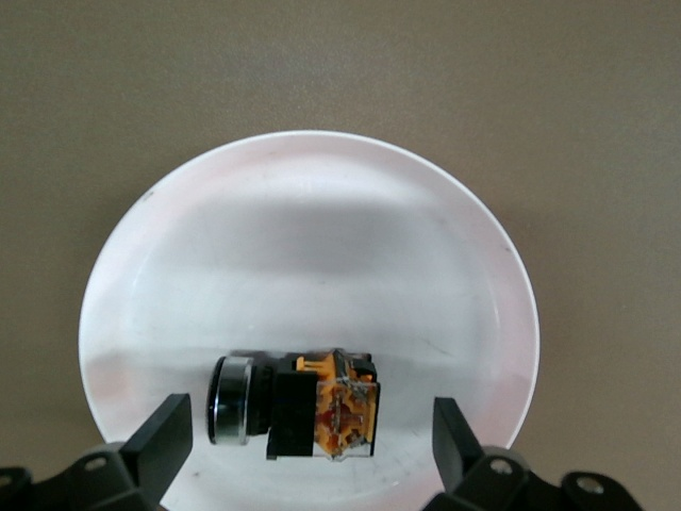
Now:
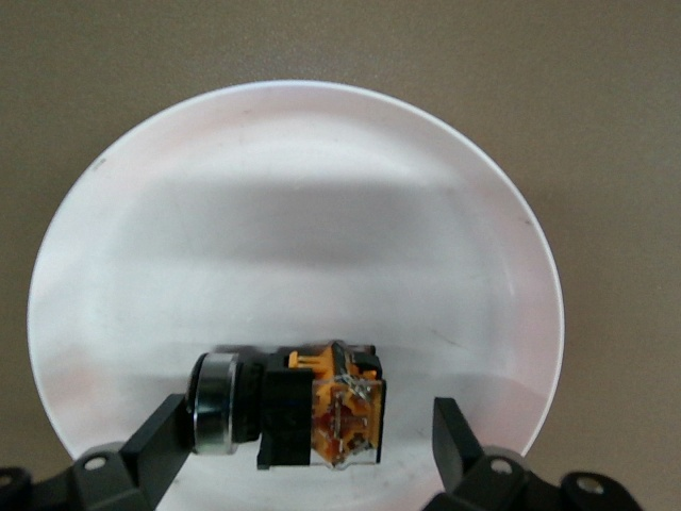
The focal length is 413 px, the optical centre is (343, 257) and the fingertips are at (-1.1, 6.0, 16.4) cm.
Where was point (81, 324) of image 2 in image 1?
[121, 331]
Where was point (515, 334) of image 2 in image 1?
[498, 345]
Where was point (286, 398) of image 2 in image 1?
[293, 397]
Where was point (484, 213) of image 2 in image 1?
[471, 240]
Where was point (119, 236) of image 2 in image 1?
[157, 256]
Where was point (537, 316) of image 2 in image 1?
[517, 329]
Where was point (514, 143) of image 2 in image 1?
[498, 180]
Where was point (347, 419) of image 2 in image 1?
[345, 417]
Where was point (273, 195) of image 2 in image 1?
[290, 221]
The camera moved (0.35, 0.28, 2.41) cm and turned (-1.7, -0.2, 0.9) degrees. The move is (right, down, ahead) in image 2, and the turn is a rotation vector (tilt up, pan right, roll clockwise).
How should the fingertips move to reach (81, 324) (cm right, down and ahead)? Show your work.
Same point in image 1: (121, 331)
Lens distortion: small
Corrected for the turn = (121, 331) rotated by (1.7, 0.2, -0.9) degrees = (125, 322)
Disparity in x = 125 - 81 = 44 px
Pixels from centre = 125 - 343 = -218 px
Depth = (focal length × move right - pixels from centre × move ahead) / disparity = (413 × 0.35 - (-218) × 2.41) / 44 = (144.55 - (-525.38)) / 44 = 669.93 / 44 = 15.2 cm
Right of the camera = (x - centre x) × depth / focal length = (81 - 343) × 15.2 / 413 = -9.6 cm
Down from the camera = (y - centre y) × depth / focal length = (324 - 257) × 15.2 / 413 = 2.5 cm
Offset = (right, down, depth) - fingertips = (-9.6, 2.5, 15.2) - (-1.1, 6.0, 16.4) = (-8.5, -3.5, -1.2) cm
Would the fingertips close on that exact spot? no
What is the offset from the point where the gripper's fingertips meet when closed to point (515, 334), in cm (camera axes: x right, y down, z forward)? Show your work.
Same point in image 1: (498, 345)
Lens distortion: small
Corrected for the turn = (498, 345) rotated by (1.7, 0.2, -0.9) degrees = (500, 330)
Disparity in x = 500 - 515 = -15 px
Pixels from centre = 500 - 343 = 157 px
Depth = (focal length × move right - pixels from centre × move ahead) / disparity = (413 × 0.35 - 157 × 2.41) / (-15) = (144.55 - 378.37) / (-15) = -233.82 / (-15) = 15.6 cm
Right of the camera = (x - centre x) × depth / focal length = (515 - 343) × 15.6 / 413 = 6.5 cm
Down from the camera = (y - centre y) × depth / focal length = (334 - 257) × 15.6 / 413 = 2.9 cm
Offset = (right, down, depth) - fingertips = (6.5, 2.9, 15.6) - (-1.1, 6.0, 16.4) = (7.6, -3.1, -0.8) cm
Would the fingertips close on that exact spot? no
